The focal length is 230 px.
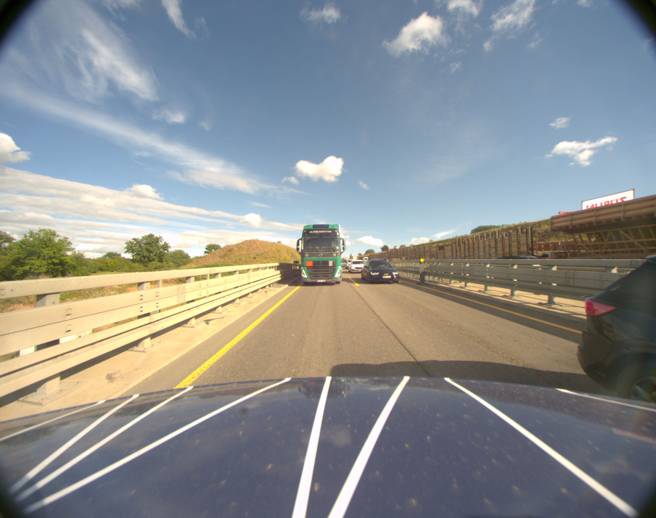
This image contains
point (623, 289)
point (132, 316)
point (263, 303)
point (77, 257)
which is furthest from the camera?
point (77, 257)

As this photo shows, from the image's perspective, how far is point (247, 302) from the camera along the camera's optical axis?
348 inches

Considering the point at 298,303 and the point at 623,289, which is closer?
the point at 623,289

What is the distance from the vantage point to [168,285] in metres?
4.44

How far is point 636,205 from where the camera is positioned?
16667mm

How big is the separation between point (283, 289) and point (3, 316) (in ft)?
33.7

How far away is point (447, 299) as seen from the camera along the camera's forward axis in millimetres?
8802

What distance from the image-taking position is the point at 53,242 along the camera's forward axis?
69552 mm

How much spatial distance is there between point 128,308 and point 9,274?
121 m

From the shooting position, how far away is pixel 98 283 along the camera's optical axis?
4148cm

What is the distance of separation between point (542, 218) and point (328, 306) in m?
85.4

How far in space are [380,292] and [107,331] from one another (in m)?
9.51

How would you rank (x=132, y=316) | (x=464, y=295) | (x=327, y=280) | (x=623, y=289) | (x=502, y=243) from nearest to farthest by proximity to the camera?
(x=623, y=289), (x=132, y=316), (x=464, y=295), (x=327, y=280), (x=502, y=243)

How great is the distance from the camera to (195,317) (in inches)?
201

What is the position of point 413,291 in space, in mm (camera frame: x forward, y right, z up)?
(10975, 4035, -1442)

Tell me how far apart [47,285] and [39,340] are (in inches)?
2058

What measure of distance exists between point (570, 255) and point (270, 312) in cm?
2819

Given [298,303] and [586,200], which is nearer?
[298,303]

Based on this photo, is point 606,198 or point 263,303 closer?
point 263,303

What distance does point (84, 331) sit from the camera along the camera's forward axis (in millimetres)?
2818

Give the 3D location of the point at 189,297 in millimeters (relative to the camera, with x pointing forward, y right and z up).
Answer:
(4895, -2976, -771)

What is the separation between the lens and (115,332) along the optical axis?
321cm

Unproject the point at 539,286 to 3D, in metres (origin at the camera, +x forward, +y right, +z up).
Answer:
(6.64, 6.05, -0.71)
